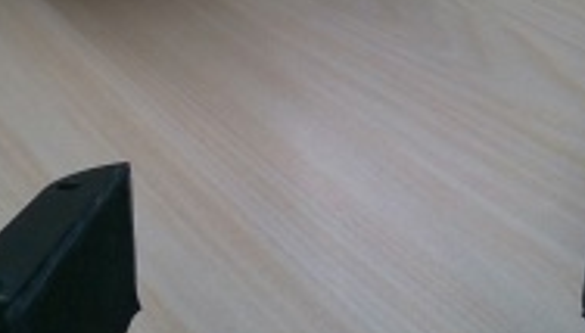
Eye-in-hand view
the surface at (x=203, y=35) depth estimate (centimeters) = 23.8
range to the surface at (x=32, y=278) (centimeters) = 6.8
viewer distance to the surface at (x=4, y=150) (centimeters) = 20.2
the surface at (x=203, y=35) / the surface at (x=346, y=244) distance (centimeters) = 10.1
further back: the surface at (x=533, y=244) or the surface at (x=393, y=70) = surface at (x=393, y=70)
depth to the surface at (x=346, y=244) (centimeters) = 17.6
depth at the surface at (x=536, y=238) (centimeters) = 17.5
